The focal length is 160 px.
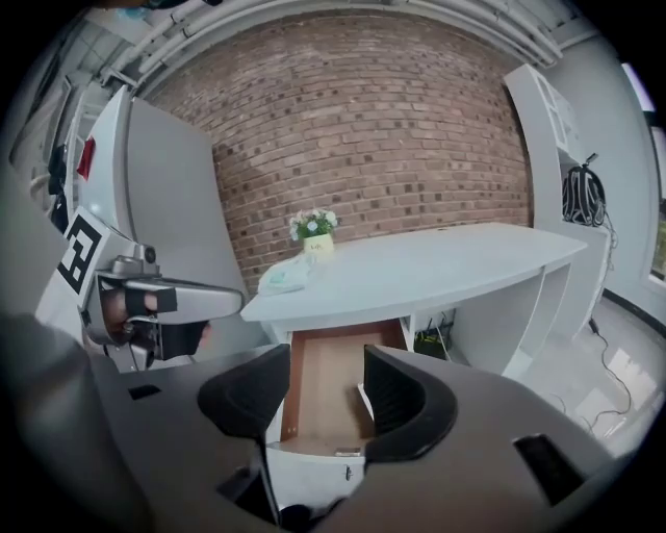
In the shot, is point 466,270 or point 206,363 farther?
point 466,270

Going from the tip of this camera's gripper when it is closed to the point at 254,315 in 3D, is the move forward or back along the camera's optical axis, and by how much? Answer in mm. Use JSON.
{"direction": "forward", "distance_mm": 163}

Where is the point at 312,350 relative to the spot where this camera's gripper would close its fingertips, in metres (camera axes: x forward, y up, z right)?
(0.331, -0.197, -0.052)

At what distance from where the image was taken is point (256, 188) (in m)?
0.731

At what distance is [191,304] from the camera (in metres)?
0.105

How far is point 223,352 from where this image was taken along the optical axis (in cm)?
55.9

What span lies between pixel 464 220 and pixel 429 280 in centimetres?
82.6

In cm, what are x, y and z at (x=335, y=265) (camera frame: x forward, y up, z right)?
(46.8, 0.3, 0.9)

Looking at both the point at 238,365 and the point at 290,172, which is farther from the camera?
the point at 290,172

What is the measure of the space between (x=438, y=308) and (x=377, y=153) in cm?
90.1

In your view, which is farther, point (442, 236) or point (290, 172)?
point (290, 172)

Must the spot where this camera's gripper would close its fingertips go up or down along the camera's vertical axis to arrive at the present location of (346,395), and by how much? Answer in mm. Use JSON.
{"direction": "down", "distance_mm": 268}

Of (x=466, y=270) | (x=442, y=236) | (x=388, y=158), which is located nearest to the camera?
(x=466, y=270)

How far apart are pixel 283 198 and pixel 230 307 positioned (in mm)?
747

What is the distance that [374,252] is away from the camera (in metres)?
0.536

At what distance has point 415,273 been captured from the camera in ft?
1.034

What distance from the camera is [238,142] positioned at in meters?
0.643

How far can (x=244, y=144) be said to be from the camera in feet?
2.129

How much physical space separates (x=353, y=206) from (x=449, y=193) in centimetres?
55.8

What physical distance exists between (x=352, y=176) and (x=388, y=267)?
0.560 metres

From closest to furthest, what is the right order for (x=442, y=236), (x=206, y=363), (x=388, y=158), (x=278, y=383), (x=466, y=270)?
(x=206, y=363)
(x=278, y=383)
(x=466, y=270)
(x=442, y=236)
(x=388, y=158)

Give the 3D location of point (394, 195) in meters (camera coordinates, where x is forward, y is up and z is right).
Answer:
(0.735, 0.367, 0.320)

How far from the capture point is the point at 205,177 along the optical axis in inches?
22.44

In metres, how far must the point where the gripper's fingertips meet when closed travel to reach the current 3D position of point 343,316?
0.200

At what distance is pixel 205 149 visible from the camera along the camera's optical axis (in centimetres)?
54.7

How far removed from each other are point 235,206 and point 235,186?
0.109 metres

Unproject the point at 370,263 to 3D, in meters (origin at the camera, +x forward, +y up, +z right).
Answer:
(0.427, 0.008, 0.106)
